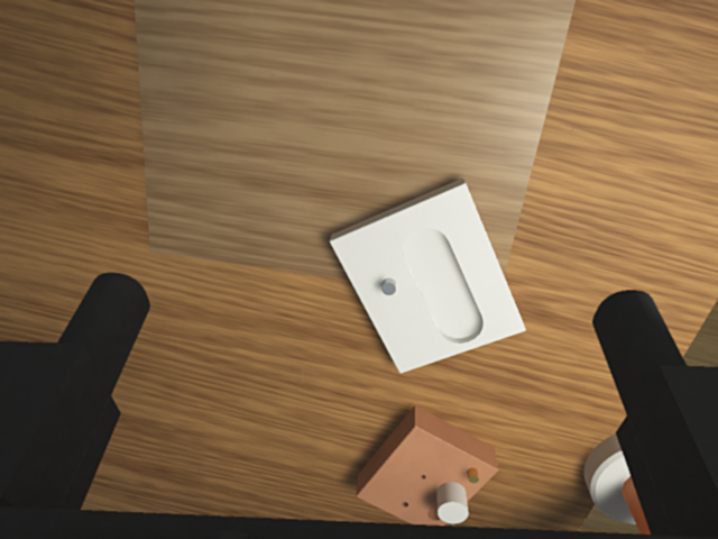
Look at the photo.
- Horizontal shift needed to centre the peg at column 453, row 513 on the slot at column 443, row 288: 18.7 cm
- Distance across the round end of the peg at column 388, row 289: 1.0 cm
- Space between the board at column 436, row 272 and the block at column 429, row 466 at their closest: 4.4 cm
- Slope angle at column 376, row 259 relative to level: 0°
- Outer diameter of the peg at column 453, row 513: 2.4 cm
